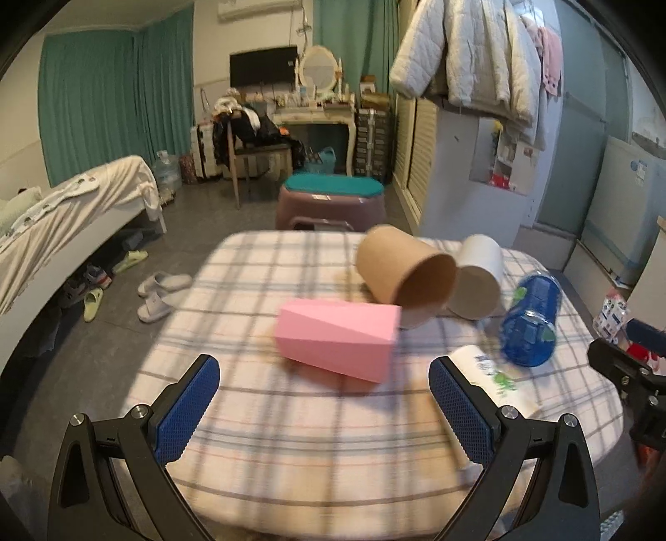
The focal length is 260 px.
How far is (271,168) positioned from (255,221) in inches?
47.88

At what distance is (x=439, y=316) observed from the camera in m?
0.268

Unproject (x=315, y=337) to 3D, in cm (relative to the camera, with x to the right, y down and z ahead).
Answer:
(-0.6, 4.0, 18.9)

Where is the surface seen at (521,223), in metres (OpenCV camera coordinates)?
(1.137, -0.352, 1.121)

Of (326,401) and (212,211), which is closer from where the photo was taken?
(326,401)

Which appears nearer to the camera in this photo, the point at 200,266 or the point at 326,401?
the point at 326,401

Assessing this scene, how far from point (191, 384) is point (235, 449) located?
11.8cm

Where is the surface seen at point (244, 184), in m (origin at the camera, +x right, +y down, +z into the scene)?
(-0.746, -0.940, 2.206)

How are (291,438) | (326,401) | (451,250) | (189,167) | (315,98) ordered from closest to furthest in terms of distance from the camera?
(291,438), (326,401), (451,250), (315,98), (189,167)

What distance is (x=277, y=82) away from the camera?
194.2 centimetres

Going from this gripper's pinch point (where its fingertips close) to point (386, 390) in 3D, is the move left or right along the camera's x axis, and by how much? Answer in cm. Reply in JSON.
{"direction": "right", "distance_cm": 5.4}

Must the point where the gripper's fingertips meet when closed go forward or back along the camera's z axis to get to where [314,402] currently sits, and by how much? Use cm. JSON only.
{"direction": "forward", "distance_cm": 6.3}

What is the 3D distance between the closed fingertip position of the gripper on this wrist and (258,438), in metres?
0.103

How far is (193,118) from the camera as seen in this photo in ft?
7.502

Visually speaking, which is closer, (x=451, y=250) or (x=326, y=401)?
(x=326, y=401)

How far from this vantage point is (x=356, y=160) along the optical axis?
6.862ft

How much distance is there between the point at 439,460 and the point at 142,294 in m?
1.283

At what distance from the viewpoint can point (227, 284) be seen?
309 millimetres

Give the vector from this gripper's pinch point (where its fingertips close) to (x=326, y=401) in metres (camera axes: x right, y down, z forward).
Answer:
(0.002, 0.061, 0.065)

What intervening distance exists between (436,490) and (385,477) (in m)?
0.042

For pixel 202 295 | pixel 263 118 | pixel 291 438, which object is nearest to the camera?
pixel 291 438

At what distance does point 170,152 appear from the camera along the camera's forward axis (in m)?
2.562

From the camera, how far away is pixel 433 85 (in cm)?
69.4

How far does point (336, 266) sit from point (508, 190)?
126.3 centimetres

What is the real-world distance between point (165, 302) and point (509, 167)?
186.4 cm

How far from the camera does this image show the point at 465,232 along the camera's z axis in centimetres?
120.2

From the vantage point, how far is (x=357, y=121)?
186.6 cm
